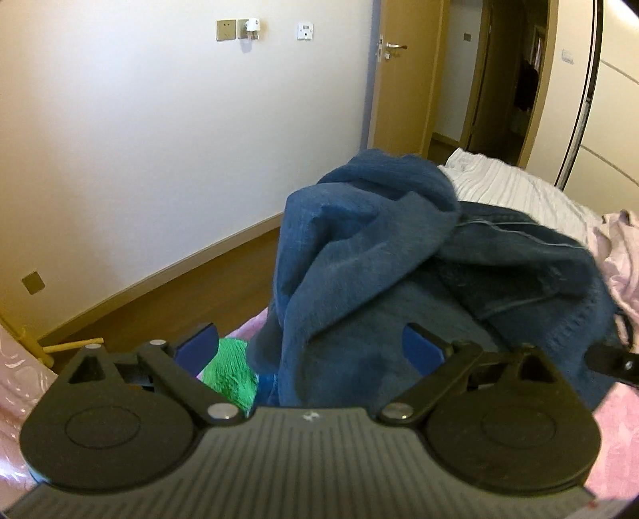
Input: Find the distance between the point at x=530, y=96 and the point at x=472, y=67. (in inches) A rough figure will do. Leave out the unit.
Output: 49
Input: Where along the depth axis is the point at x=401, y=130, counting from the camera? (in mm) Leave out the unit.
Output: 1769
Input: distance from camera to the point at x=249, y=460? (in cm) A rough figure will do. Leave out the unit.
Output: 4
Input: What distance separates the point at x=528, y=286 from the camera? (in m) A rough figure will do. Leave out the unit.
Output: 0.16
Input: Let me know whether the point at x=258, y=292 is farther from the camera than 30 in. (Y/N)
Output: Y
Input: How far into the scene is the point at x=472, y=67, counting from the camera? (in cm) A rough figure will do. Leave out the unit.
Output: 231
